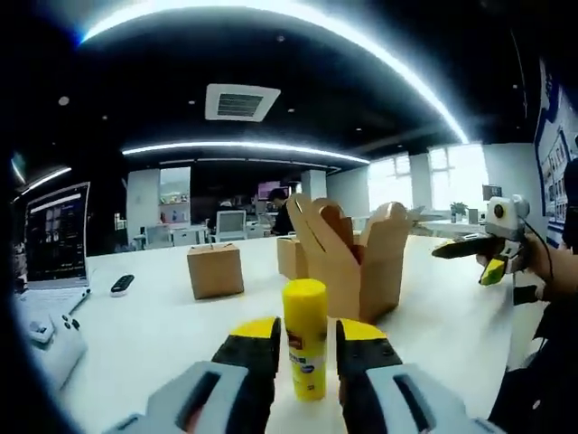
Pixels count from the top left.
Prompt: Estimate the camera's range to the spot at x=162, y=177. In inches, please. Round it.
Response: Roughly 121 in.

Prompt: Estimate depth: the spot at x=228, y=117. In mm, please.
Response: Roughly 2311 mm.

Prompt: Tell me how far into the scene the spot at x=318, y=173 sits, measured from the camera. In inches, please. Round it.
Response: Roughly 246 in.

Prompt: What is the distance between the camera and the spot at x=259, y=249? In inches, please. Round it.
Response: Roughly 30 in.

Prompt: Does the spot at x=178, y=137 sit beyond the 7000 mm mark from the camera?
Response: No.

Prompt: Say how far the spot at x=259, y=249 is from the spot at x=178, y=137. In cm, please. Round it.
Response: Roughly 342 cm.

